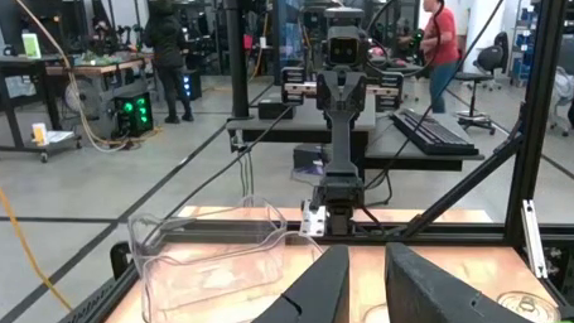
I want to know how far pixel column 143, row 101 is from the camera. (in cm) A rough figure will do. Just the number.
Answer: 499
What's the range from the camera to pixel column 466, row 91? (in cm) A rough figure will do. Just the number.
Answer: 491
Work out how far pixel column 143, row 101 is from pixel column 497, row 309. (in cm) A rough figure will do. Just the number.
Answer: 526
Estimate the camera's range to pixel column 34, row 86. (in cm) A rough figure will do. Just the number.
Answer: 450
How big is the depth gap between pixel column 313, row 203 and pixel column 529, row 229? (in cm) A rough figure will do. Just the number.
Answer: 21
I'd like the distance from the camera to pixel column 497, row 309. (in cm) A rough figure will do. Just the number.
Answer: 6
63 centimeters: is pixel column 193, row 230 farther than that from the camera?
Answer: yes
